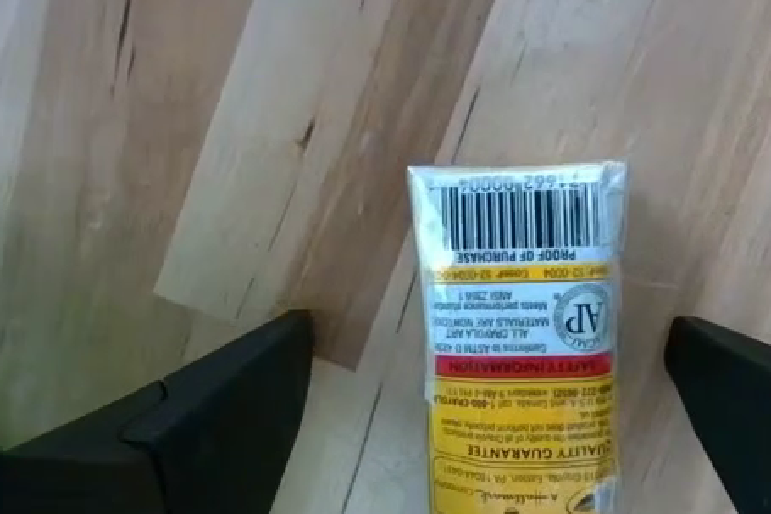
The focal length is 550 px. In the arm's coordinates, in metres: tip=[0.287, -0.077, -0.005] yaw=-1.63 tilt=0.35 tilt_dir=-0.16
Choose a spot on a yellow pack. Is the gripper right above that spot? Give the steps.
Yellow pack: at (521, 362)
Spot straight below the gripper: (491, 344)
Error right in the image ≈ 0.001 m
Error up in the image ≈ 0.001 m
Image right, in the arm's axes = (cos(yaw), sin(yaw)) = (cos(-1.63), sin(-1.63)) = (-0.059, -0.998)
Image up, in the arm's axes = (-sin(yaw), cos(yaw)) = (0.998, -0.059)
Move = error right · image right + error up · image up = 0.001 · (-0.059, -0.998) + 0.001 · (0.998, -0.059) = (0.001, -0.001) m
New position = tip + move = (0.287, -0.077) + (0.001, -0.001) = (0.288, -0.078) m
Length of the move = √(0.001² + (-0.001)²) = 0.001 m
Lined up (within 0.02 m)? 0.001 < 0.02, so yes
